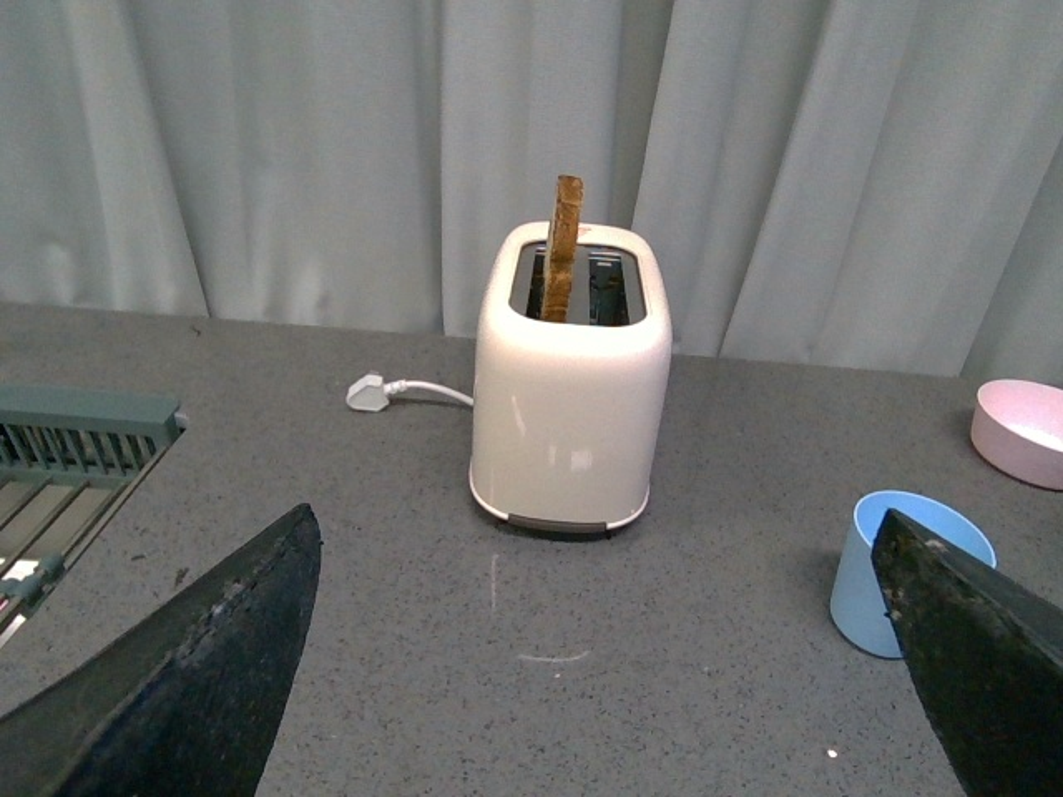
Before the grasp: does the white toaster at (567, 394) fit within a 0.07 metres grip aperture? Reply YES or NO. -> NO
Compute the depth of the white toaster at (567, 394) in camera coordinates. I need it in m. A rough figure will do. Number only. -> 0.41
